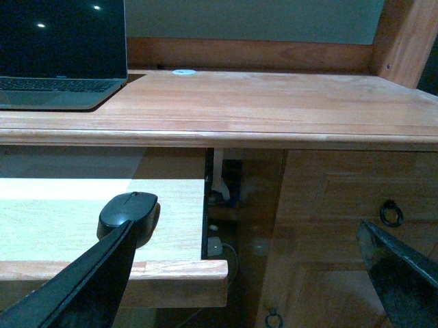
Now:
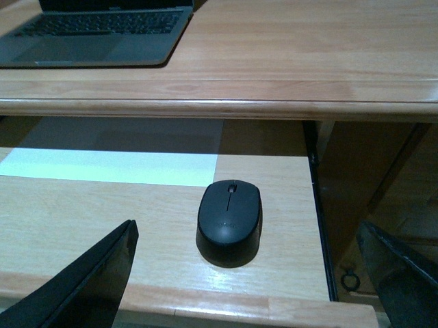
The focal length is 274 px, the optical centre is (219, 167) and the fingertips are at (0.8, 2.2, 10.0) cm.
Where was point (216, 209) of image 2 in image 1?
[116, 204]
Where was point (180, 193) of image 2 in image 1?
[92, 204]
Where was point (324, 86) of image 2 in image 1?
[209, 123]
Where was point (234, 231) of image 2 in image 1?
[127, 216]
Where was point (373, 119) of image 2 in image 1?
[245, 145]
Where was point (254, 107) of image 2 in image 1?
[156, 135]
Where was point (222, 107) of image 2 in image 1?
[131, 135]
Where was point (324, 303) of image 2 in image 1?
[190, 261]
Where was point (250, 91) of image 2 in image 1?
[154, 125]
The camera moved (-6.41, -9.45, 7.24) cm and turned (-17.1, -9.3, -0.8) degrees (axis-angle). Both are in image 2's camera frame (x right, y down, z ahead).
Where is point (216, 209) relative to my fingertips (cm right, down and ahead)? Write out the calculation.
Match in image 1: (116, 204)
Lens distortion: small
Without the rotation = (116, 204) rotated by (17.1, 9.3, 0.8) degrees = (164, 121)
Disparity in y = 121 - 209 = -88 px
Pixels from centre = 121 - 167 = -46 px
Depth = (focal length * move down - pixels from centre * move ahead) / disparity = (274 * (-9.45) - (-46) * 7.24) / (-88) = (-2589.3 - (-333.04)) / (-88) = -2256.26 / (-88) = 25.6 cm
Right of the camera = (x - centre x) * depth / focal length = (216 - 219) * 25.6 / 274 = -0.3 cm
Down from the camera = (y - centre y) * depth / focal length = (209 - 167) * 25.6 / 274 = 3.9 cm
From the fingertips = (right, down, depth) - fingertips = (-0.3, 3.9, 25.6) - (0.8, 2.2, 10.0) = (-1.1, 1.7, 15.6) cm
If I closed now, would that point be between the fingertips? no
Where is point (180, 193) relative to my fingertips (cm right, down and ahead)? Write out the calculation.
Match in image 1: (92, 204)
Lens distortion: small
Without the rotation = (92, 204) rotated by (17.1, 9.3, 0.8) degrees = (142, 120)
Disparity in y = 120 - 193 = -73 px
Pixels from centre = 120 - 167 = -47 px
Depth = (focal length * move down - pixels from centre * move ahead) / disparity = (274 * (-9.45) - (-47) * 7.24) / (-73) = (-2589.3 - (-340.28)) / (-73) = -2249.02 / (-73) = 30.8 cm
Right of the camera = (x - centre x) * depth / focal length = (180 - 219) * 30.8 / 274 = -4.4 cm
Down from the camera = (y - centre y) * depth / focal length = (193 - 167) * 30.8 / 274 = 2.9 cm
From the fingertips = (right, down, depth) - fingertips = (-4.4, 2.9, 30.8) - (0.8, 2.2, 10.0) = (-5.2, 0.7, 20.8) cm
If I closed now, would that point be between the fingertips? no
